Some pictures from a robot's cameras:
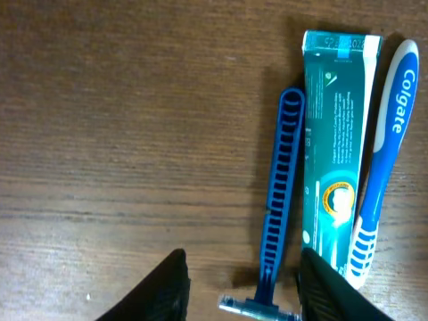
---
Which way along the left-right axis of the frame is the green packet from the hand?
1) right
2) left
1) right
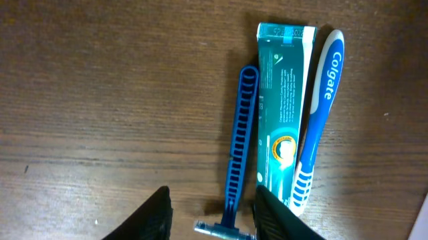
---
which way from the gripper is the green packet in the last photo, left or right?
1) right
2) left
1) right
